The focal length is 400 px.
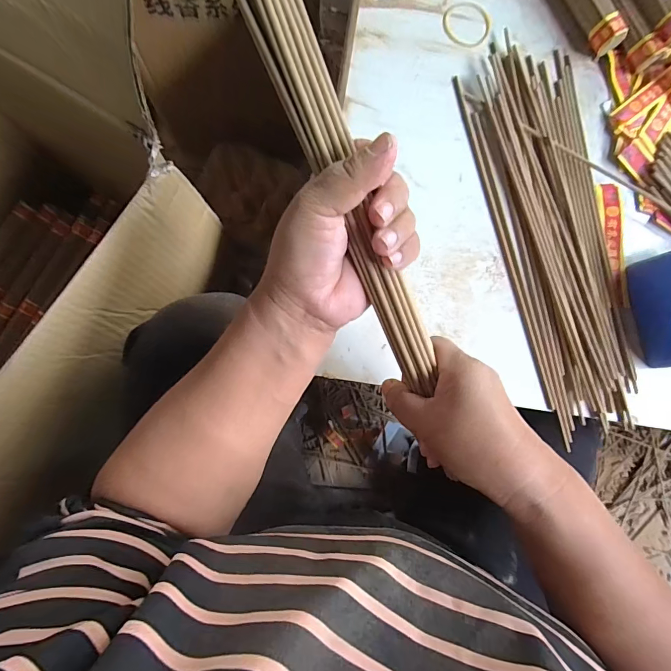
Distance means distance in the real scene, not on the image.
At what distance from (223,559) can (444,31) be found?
47.0cm

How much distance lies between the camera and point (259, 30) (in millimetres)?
206

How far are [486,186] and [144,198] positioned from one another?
0.309 m

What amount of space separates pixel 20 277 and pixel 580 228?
75.9cm

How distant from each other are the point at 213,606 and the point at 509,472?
16.0cm

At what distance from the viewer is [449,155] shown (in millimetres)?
373

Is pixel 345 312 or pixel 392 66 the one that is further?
pixel 392 66

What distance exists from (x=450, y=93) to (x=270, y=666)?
44.0 cm

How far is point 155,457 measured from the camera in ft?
0.789

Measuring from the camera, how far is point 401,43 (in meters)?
0.383

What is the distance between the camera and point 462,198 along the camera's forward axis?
0.369 m

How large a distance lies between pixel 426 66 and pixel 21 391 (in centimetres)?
46.4

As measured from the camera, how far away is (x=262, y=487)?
0.341 m

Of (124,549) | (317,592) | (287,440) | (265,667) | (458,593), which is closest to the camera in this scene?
(265,667)

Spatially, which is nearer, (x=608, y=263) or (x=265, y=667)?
(x=265, y=667)

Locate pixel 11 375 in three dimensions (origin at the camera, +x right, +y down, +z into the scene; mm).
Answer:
(-266, 34, 335)

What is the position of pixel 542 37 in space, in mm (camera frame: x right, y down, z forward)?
(201, -289, 397)

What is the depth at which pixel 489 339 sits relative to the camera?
0.357m

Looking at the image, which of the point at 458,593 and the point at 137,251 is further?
the point at 137,251

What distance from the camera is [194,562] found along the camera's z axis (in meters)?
0.184

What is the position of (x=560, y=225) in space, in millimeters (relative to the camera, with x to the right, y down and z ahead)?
(209, -101, 369)

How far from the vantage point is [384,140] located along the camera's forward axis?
0.199 meters

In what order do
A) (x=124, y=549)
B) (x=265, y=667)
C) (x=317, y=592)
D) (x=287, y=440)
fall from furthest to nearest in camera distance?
(x=287, y=440)
(x=124, y=549)
(x=317, y=592)
(x=265, y=667)
